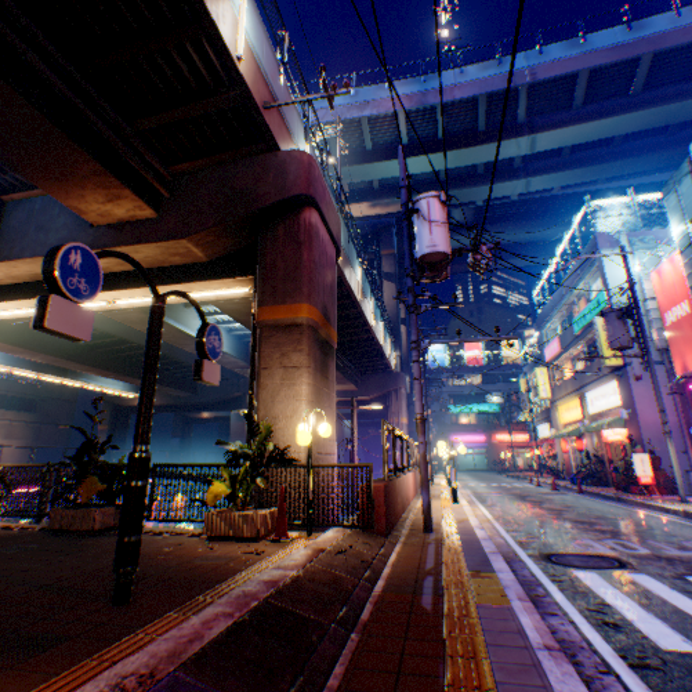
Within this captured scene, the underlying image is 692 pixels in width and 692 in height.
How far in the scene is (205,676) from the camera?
9.70 feet

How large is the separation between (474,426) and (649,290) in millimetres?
51121

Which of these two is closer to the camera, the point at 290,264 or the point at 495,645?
the point at 495,645

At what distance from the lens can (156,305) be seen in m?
5.11

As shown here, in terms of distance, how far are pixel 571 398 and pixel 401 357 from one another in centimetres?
1533

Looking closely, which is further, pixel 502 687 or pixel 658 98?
pixel 658 98

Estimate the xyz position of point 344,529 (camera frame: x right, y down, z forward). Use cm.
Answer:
(-6, 338, 859)

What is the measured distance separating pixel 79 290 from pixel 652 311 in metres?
24.7

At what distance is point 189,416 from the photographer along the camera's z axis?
61365 millimetres

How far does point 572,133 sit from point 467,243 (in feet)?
62.9

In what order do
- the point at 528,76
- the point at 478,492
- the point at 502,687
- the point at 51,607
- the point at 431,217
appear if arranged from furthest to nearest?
the point at 528,76
the point at 478,492
the point at 431,217
the point at 51,607
the point at 502,687

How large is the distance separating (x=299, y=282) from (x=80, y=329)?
7245 mm

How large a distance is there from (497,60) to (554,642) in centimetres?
3406

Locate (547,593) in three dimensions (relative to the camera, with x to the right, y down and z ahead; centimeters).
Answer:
(265, 324, 632)

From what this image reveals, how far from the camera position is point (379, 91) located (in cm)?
3037

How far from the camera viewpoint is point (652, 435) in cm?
2102

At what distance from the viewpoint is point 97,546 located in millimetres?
7225

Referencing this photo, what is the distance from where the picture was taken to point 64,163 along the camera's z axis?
9.36 m

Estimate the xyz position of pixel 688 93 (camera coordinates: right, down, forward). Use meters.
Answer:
(21.92, -16.34, 28.14)

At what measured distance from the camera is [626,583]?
683cm

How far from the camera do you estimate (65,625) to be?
12.5 feet

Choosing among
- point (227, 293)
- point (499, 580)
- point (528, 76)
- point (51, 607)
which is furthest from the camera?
point (528, 76)

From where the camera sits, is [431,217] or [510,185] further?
[510,185]
